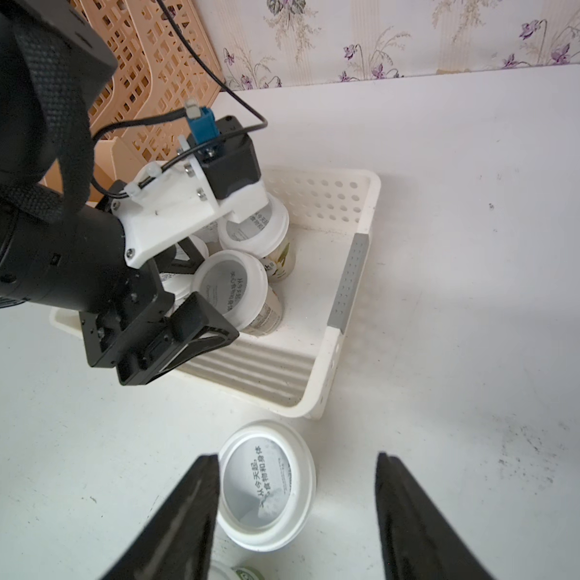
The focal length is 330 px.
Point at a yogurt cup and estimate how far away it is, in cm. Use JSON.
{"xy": [231, 281], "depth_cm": 29.0}
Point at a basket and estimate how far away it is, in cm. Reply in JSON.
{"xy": [276, 369], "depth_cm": 32.1}
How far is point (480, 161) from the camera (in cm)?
36.9
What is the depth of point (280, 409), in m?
0.22
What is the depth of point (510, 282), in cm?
29.9
